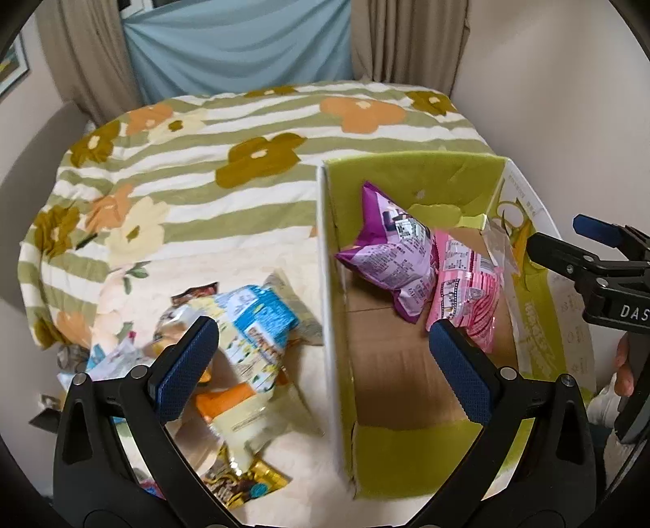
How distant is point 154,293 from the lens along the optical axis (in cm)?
30.6

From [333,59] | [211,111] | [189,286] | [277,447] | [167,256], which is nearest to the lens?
[277,447]

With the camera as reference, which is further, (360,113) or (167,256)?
(360,113)

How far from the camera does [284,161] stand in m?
0.665

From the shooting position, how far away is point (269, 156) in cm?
67.9

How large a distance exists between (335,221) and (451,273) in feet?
0.462

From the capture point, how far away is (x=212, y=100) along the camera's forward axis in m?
0.924

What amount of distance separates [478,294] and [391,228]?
0.372ft

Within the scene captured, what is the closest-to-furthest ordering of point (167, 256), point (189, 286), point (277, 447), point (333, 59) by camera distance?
point (277, 447) < point (189, 286) < point (167, 256) < point (333, 59)

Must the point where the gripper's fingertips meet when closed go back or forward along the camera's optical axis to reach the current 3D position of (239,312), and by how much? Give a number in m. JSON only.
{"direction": "forward", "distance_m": 0.079}

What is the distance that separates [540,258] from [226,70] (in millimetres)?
1495

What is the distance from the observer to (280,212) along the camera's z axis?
0.578 m

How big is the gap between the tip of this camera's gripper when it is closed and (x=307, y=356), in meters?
0.160

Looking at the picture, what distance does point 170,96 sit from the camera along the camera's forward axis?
106.0 cm

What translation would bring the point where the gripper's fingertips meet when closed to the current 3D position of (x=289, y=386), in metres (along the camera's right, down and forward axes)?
(-0.036, 0.103, 0.091)

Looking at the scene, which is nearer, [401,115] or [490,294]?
[490,294]

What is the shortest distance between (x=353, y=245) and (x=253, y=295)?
14.5 cm

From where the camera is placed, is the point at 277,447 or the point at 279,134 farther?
the point at 279,134

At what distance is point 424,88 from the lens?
38.38 inches

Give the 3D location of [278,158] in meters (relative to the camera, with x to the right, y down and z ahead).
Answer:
(-0.133, -0.257, 0.673)

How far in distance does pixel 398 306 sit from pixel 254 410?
18.0cm

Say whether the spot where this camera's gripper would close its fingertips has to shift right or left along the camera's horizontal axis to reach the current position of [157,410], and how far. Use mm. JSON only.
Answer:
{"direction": "left", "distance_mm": 51}

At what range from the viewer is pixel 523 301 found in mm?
233

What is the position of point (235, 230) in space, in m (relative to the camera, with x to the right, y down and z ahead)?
(-0.211, -0.043, 0.566)

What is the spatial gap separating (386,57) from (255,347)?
4.284 ft

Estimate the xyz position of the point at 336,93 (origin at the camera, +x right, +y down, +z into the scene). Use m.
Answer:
(0.048, -0.630, 0.876)

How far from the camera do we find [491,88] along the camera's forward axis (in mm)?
727
